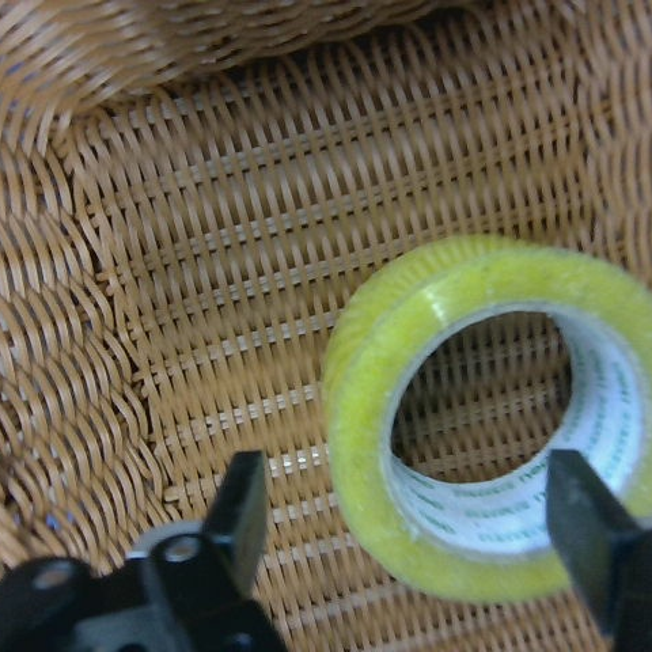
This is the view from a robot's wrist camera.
<question>What lateral offset do the fingertips have to make up to be aligned with the tape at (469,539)?</question>
<answer>right 2.2 centimeters</answer>
<question>how far do I still have to push forward to be even with the tape</question>
<answer>3.5 centimeters</answer>
<question>up or down, tool frame, gripper line to the tape, how far</question>
<answer>down 3.7 centimeters</answer>
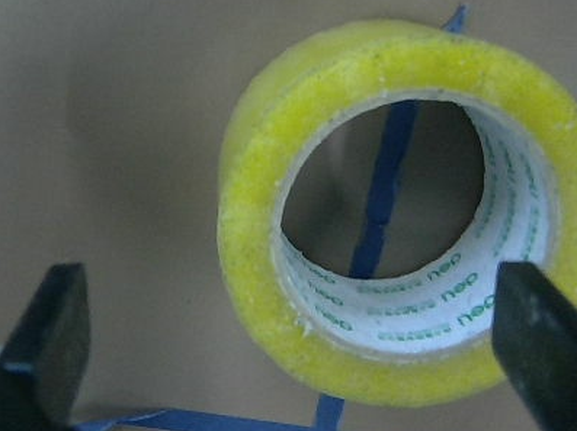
<question>What lateral offset do the fingertips have to make up to be aligned with the tape at (391,341)?</question>
<answer>right 3.4 centimeters</answer>
<question>how far do I still have to push forward to be even with the tape at (391,341)</question>
<answer>4.0 centimeters</answer>
<question>up or down, tool frame, gripper line to the tape at (391,341), how far</question>
<answer>down 3.8 centimeters</answer>
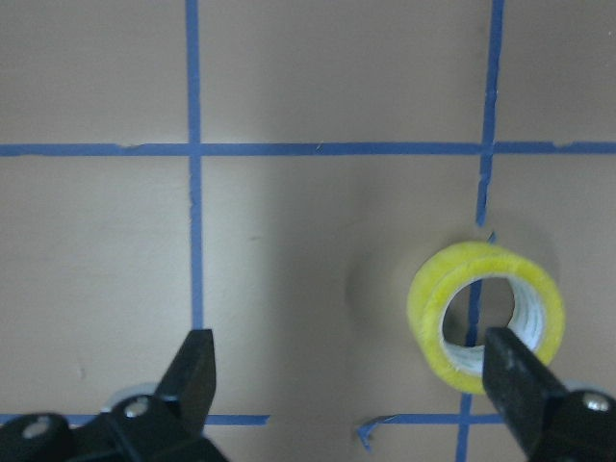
<question>What lateral offset do the fingertips have to make up to be aligned with the tape at (465,264)?</question>
<answer>right 9.6 centimeters</answer>
<question>how far do I still have to push forward to be even with the tape at (465,264)</question>
<answer>17.7 centimeters</answer>
